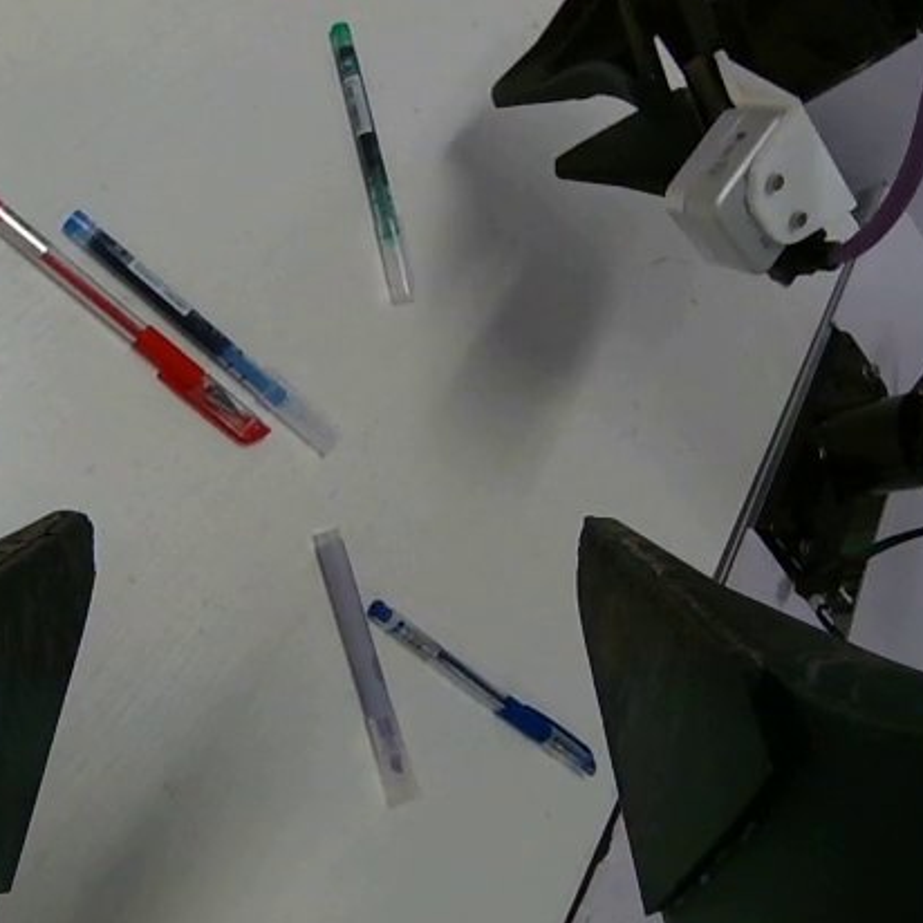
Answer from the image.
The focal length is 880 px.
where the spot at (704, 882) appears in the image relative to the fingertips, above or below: Below
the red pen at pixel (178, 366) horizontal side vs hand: Left
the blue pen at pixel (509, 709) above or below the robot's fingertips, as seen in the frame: Below
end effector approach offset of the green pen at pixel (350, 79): 326 mm
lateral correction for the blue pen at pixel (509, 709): Right
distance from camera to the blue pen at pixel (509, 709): 412 mm
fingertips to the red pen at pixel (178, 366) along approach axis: 161 mm
